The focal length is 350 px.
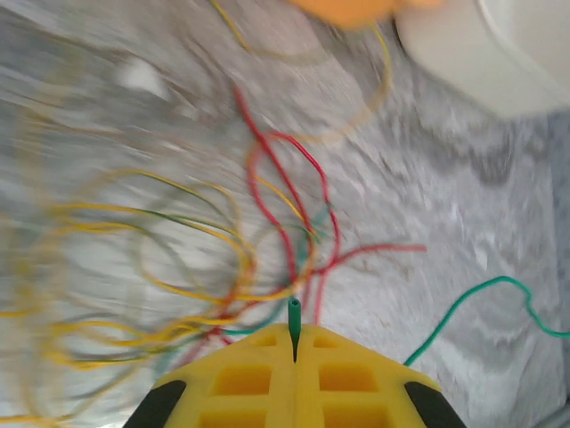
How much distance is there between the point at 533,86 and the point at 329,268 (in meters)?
0.265

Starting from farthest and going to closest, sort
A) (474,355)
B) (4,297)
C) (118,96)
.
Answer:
(474,355)
(118,96)
(4,297)

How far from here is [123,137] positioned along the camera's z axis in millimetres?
172

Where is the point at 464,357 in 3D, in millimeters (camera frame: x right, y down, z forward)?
(171, 139, 339)

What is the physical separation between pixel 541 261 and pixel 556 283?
0.058 meters

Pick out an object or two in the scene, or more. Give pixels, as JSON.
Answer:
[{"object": "green cable", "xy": [294, 312]}]

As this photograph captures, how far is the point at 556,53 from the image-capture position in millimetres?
405

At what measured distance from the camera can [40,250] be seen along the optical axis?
148 millimetres

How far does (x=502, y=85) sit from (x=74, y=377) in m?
0.394

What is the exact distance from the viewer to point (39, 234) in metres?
0.148

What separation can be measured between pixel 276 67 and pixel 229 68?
0.118 ft

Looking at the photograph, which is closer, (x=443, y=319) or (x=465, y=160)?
(x=443, y=319)

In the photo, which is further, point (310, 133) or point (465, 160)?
point (465, 160)

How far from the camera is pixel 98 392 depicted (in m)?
0.157

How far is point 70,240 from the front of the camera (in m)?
0.155

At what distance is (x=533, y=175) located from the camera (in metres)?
0.477

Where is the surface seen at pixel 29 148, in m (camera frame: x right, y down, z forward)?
(-0.112, -0.028, 0.149)

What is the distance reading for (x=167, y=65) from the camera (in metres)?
0.187
